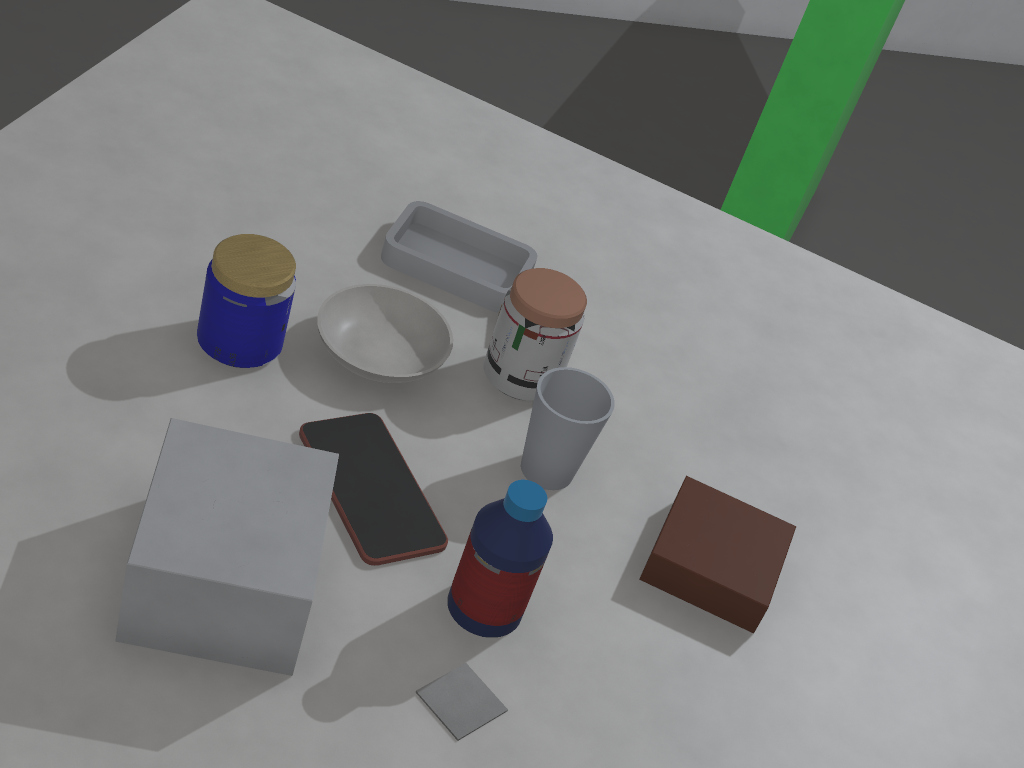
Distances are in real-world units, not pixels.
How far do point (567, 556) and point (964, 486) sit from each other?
43.4cm

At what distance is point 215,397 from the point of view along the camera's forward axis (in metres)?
1.337

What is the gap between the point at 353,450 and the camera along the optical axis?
4.333ft

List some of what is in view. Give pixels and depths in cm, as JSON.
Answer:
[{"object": "tray", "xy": [455, 254], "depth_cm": 156.1}, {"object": "jar", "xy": [534, 331], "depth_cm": 137.3}]

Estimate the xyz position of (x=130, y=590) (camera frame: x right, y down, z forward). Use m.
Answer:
(-0.263, 0.143, 1.094)

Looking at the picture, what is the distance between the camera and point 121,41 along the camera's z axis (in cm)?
339.7

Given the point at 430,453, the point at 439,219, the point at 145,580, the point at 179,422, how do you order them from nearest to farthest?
the point at 145,580, the point at 179,422, the point at 430,453, the point at 439,219

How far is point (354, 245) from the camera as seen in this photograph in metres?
1.535

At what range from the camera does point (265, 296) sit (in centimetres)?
131.7

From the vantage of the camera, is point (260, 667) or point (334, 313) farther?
point (334, 313)

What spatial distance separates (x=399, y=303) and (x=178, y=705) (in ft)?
1.570

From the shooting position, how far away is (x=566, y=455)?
1.322 meters

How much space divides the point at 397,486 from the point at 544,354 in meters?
0.186

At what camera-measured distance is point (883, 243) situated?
3.585 metres

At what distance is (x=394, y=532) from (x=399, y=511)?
0.024m

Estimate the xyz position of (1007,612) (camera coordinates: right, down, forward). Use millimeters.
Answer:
(435, 201, 1392)

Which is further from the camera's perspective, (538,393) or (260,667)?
(538,393)

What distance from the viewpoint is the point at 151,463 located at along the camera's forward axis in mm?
1264
